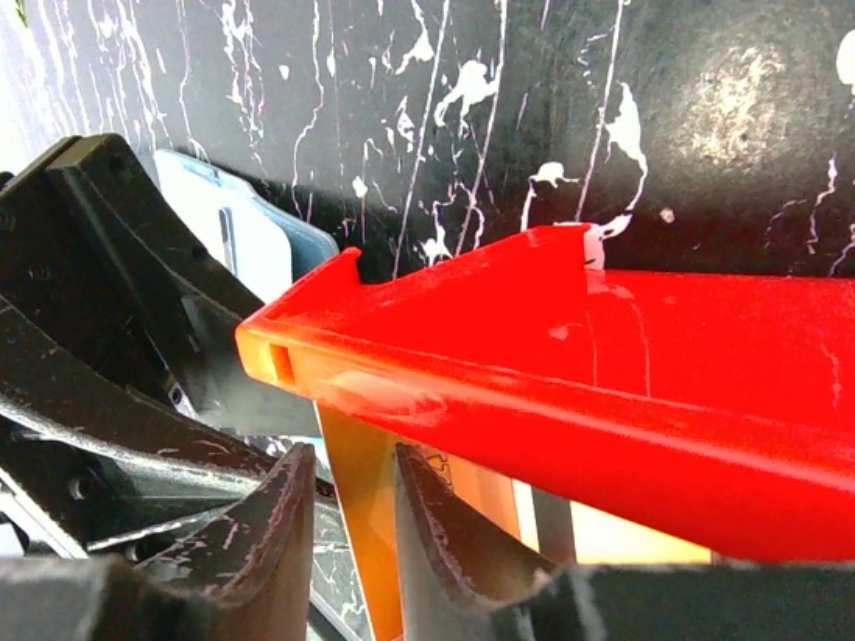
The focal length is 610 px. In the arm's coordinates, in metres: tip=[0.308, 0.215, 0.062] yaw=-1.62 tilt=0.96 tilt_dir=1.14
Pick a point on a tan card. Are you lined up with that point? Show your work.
Tan card: pixel (360, 498)
Where the gripper would land if it went straight down: (499, 387)
Gap right in the picture ~ 0.011 m, ignoring height (the point only appears left of the landing spot because of the viewpoint)
Gap up in the picture ~ -0.001 m
Picture right, in the arm's axes = (cos(yaw), sin(yaw)) = (cos(-1.62), sin(-1.62)) = (-0.049, -0.999)
Picture up, in the arm's axes = (-sin(yaw), cos(yaw)) = (0.999, -0.049)
Move = gap right * picture right + gap up * picture up = 0.011 * (-0.049, -0.999) + (-0.001) * (0.999, -0.049) = (-0.002, -0.011) m
New position = tip + move = (0.308, 0.215) + (-0.002, -0.011) = (0.306, 0.204) m
Length of the move = sqrt((-0.002)**2 + (-0.011)**2) = 0.011 m
Lined up (within 0.02 m)? 0.011 < 0.02, so yes
